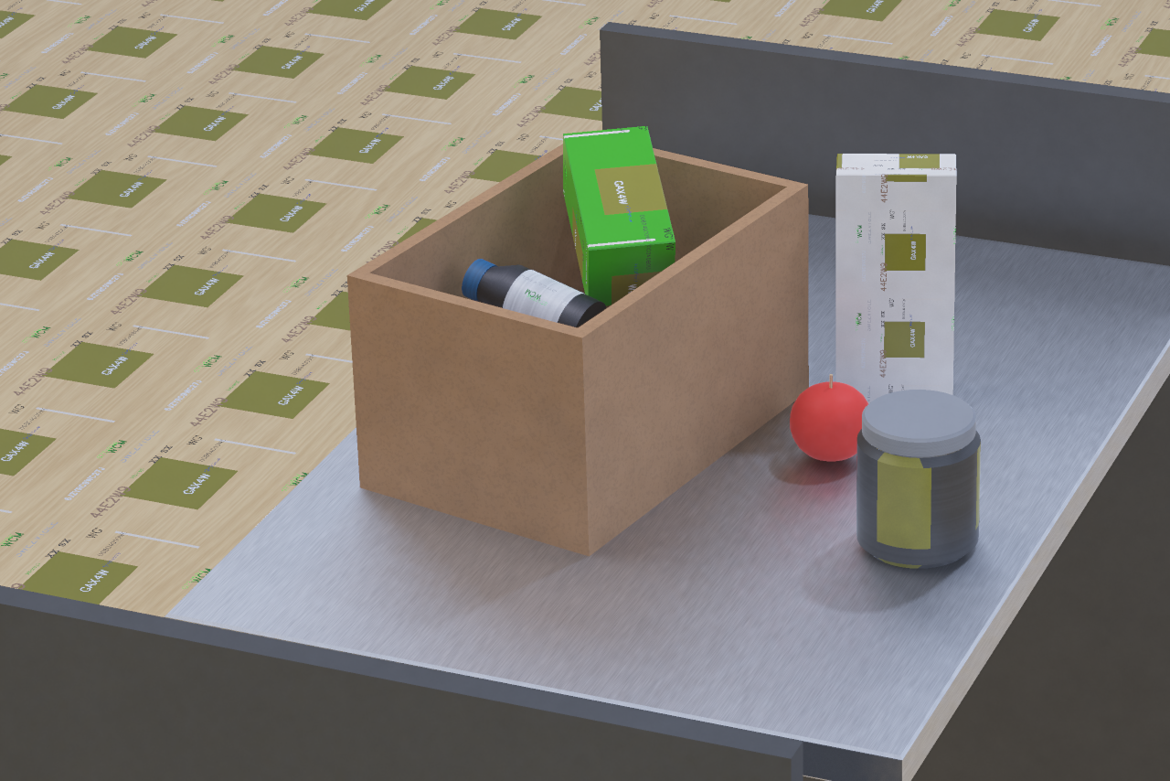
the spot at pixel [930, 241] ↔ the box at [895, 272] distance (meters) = 0.04
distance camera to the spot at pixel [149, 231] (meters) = 5.16
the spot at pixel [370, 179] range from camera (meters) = 5.29
